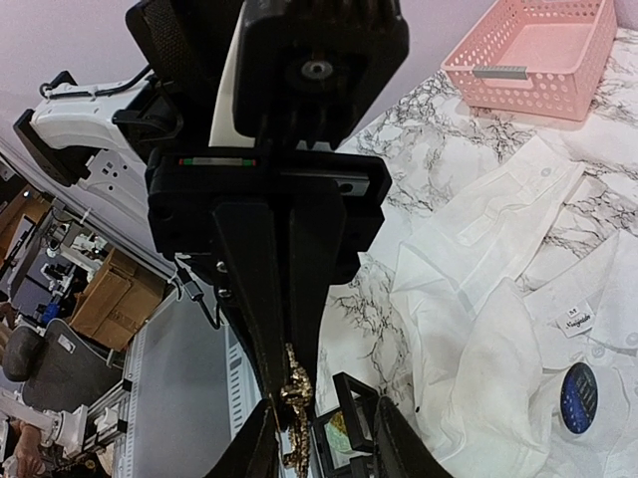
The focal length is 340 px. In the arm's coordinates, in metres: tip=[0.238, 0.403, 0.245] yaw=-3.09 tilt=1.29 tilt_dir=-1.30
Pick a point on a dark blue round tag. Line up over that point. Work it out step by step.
Dark blue round tag: pixel (579, 393)
Spot straight below the gripper: (324, 412)
Offset right in the image ≈ 0.080 m
Offset up in the image ≈ 0.007 m
Image right, in the arm's axes = (cos(yaw), sin(yaw)) = (cos(-3.09), sin(-3.09)) = (-0.999, -0.052)
Image up, in the arm's axes = (-sin(yaw), cos(yaw)) = (0.052, -0.999)
Move = offset right × image right + offset up × image up = 0.080 × (-0.999, -0.052) + 0.007 × (0.052, -0.999) = (-0.080, -0.011) m
Target = tip + move = (0.238, 0.403) + (-0.080, -0.011) = (0.158, 0.392) m
Length of the move = √((-0.080)² + (-0.011)²) = 0.081 m
Already lined up (within 0.02 m)? 0.081 ≥ 0.02, so no
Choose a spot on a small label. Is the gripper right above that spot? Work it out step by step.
Small label: pixel (576, 321)
Spot straight below the gripper: (324, 412)
Offset right in the image ≈ 0.105 m
Offset up in the image ≈ 0.076 m
Image right, in the arm's axes = (cos(yaw), sin(yaw)) = (cos(-3.09), sin(-3.09)) = (-0.999, -0.052)
Image up, in the arm's axes = (-sin(yaw), cos(yaw)) = (0.052, -0.999)
Move = offset right × image right + offset up × image up = 0.105 × (-0.999, -0.052) + 0.076 × (0.052, -0.999) = (-0.101, -0.081) m
Target = tip + move = (0.238, 0.403) + (-0.101, -0.081) = (0.137, 0.322) m
Length of the move = √((-0.101)² + (-0.081)²) = 0.129 m
Lined up (within 0.02 m)? 0.129 ≥ 0.02, so no
